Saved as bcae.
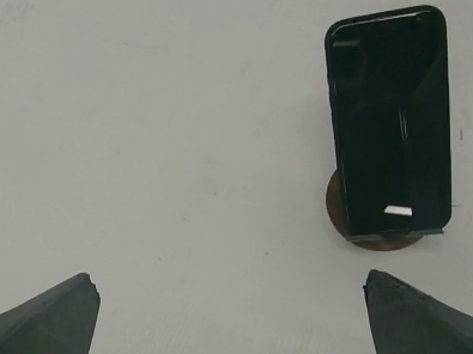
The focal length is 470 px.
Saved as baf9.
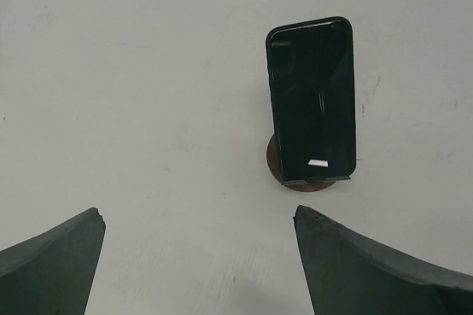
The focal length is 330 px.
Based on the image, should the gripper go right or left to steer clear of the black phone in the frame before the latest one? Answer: left
